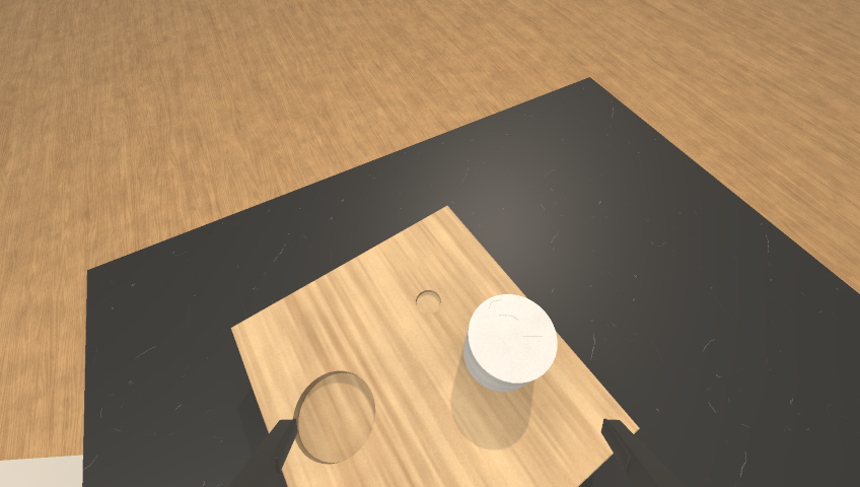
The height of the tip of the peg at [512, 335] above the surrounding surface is 3 cm.
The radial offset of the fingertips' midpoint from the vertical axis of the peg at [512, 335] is 4 cm.
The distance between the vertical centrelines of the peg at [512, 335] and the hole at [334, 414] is 9 cm.
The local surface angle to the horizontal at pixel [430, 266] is 0°.
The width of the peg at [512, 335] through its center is 4 cm.
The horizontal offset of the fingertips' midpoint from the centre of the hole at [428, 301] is 6 cm.
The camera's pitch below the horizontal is 60°.
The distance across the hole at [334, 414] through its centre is 4 cm.
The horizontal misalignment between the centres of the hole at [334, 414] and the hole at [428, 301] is 7 cm.
